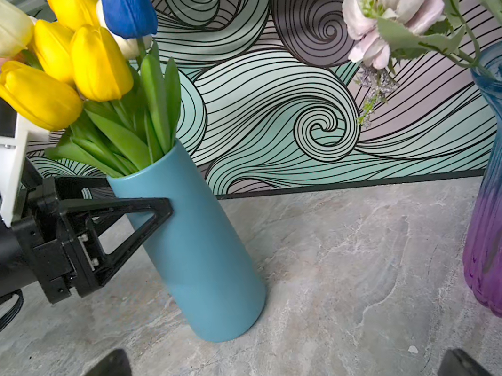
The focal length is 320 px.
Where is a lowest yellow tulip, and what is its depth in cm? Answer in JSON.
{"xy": [42, 97], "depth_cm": 21.1}
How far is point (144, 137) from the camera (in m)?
0.269
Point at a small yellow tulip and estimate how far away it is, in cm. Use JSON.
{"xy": [104, 82], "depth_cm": 22.3}
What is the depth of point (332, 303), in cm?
38.0
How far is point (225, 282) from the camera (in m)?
0.340
